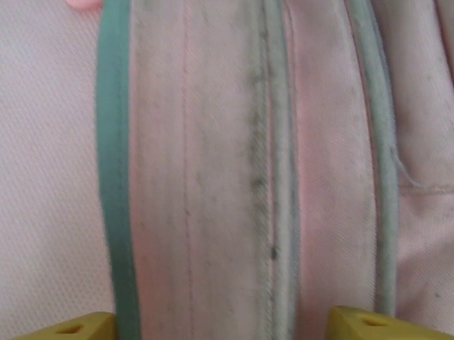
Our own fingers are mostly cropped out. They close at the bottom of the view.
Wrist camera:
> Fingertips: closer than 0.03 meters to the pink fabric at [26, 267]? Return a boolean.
false
